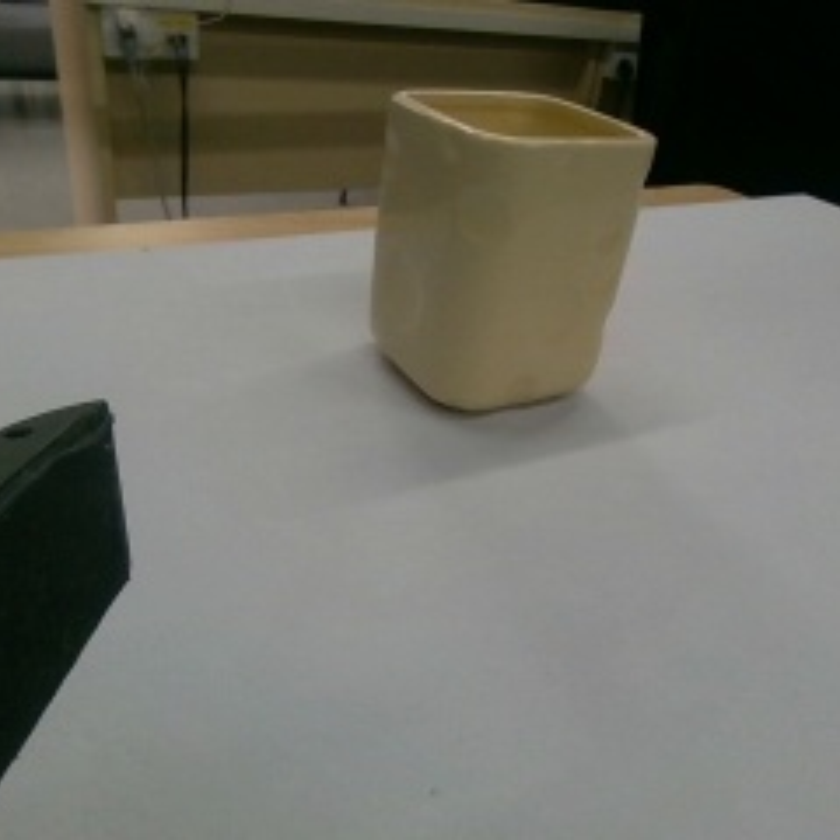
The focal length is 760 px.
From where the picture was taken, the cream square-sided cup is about 25.3 centimeters away.
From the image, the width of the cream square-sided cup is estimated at 10.0 centimeters.
